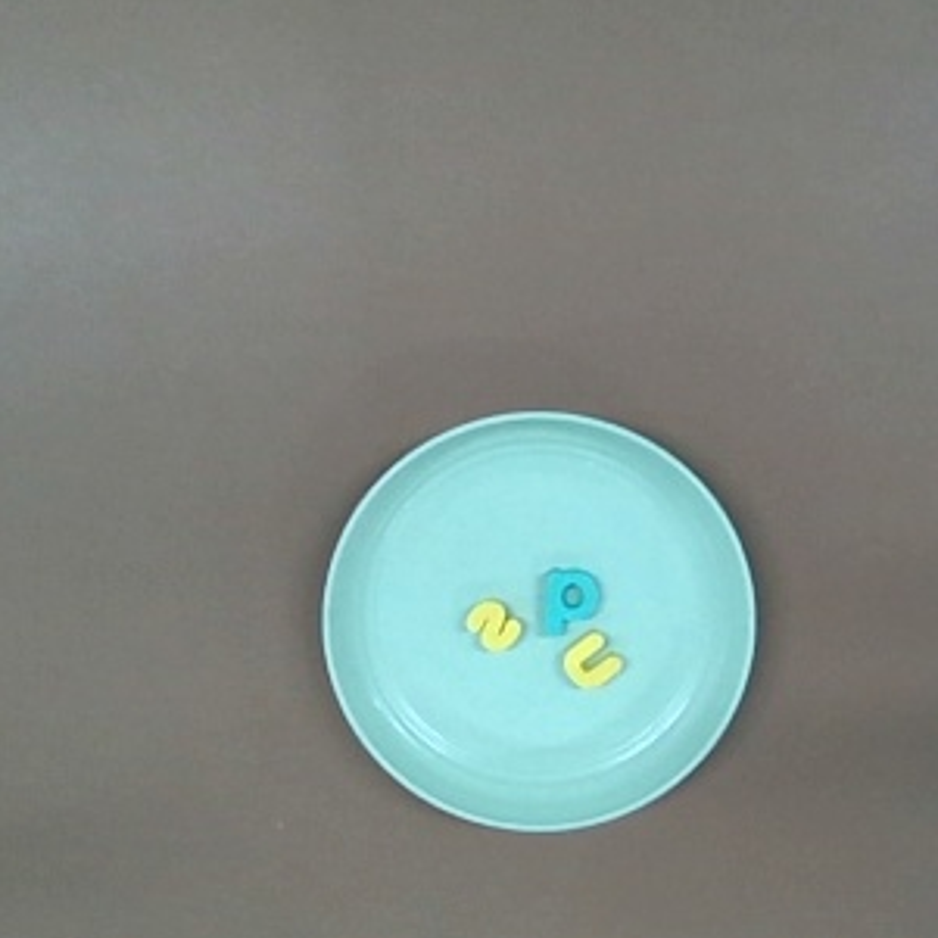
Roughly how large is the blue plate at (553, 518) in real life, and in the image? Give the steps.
Physical size ~ 19.9 cm
Edge pixels: (325, 621), (755, 621)
Apparent size = 755 - 325 = 430 px
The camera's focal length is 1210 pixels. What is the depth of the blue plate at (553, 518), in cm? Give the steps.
Depth = focal length * physical size / apparent size = 1210 * 19.9 / 430 = 56.0 cm
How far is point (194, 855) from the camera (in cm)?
60.3
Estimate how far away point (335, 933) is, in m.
0.610
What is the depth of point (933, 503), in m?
0.567
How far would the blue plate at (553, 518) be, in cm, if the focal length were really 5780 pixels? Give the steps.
Depth = focal length * physical size / apparent size = 5780 * 19.9 / 430 = 267.5 cm
